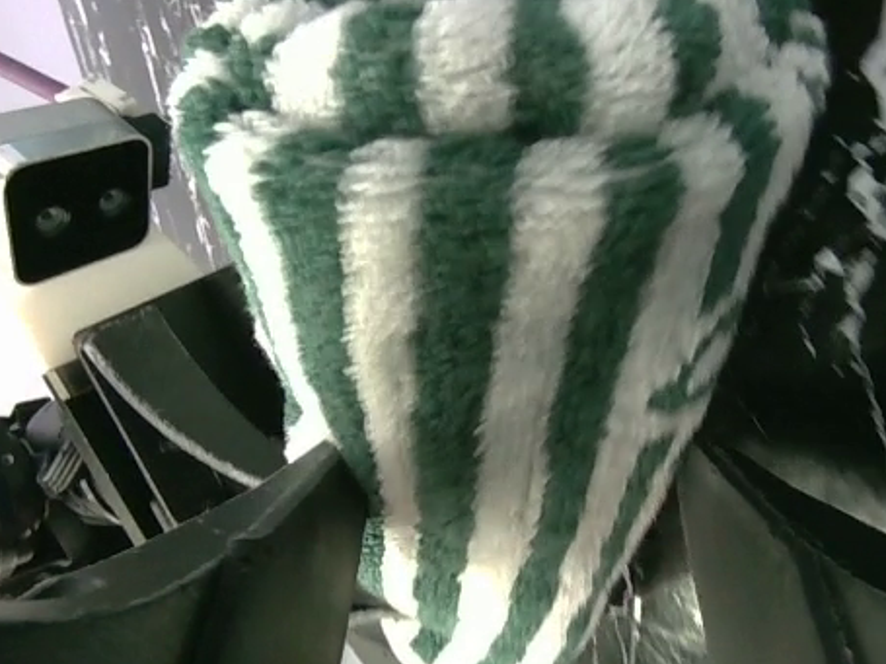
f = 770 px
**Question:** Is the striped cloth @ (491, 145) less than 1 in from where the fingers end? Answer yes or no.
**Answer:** no

